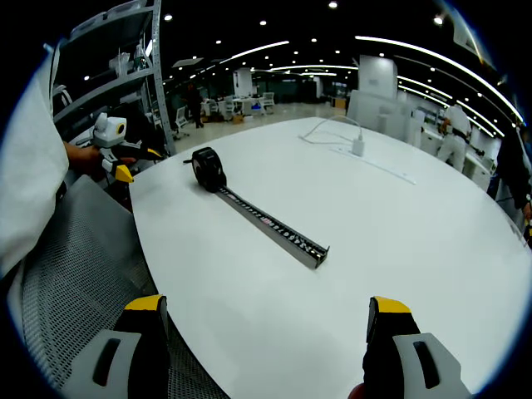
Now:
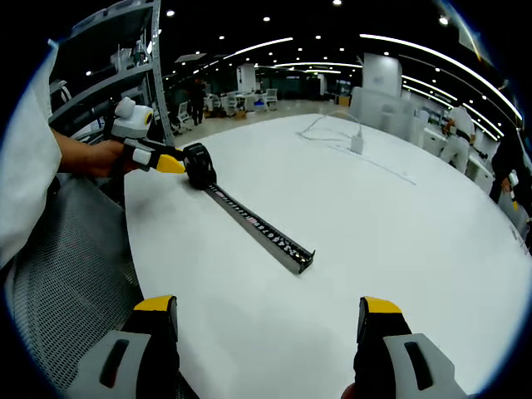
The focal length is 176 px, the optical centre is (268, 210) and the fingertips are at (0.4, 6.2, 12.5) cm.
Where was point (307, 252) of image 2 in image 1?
[322, 248]
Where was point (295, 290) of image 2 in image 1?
[307, 286]
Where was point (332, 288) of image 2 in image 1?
[345, 281]
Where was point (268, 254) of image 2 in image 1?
[284, 251]
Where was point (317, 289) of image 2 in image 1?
[332, 283]
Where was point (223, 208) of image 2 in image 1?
[235, 210]
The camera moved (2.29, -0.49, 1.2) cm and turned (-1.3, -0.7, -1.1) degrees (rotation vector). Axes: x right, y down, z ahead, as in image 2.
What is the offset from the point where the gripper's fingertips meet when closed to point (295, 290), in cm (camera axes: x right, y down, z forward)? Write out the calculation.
Match in image 1: (307, 286)
Lens distortion: too large to triangulate
Depth ≈ 17.6 cm
Right of the camera ≈ 3.0 cm
Down from the camera ≈ 8.7 cm
Offset = (right, down, depth) - fingertips = (3.0, 8.7, 17.6) - (0.4, 6.2, 12.5) = (2.6, 2.5, 5.1) cm
Between the fingers? no
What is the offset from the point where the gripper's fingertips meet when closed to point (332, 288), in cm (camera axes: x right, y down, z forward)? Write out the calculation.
Match in image 1: (345, 281)
Lens distortion: too large to triangulate
Depth ≈ 17.4 cm
Right of the camera ≈ 7.1 cm
Down from the camera ≈ 8.6 cm
Offset = (right, down, depth) - fingertips = (7.1, 8.6, 17.4) - (0.4, 6.2, 12.5) = (6.7, 2.4, 4.9) cm
Between the fingers? no
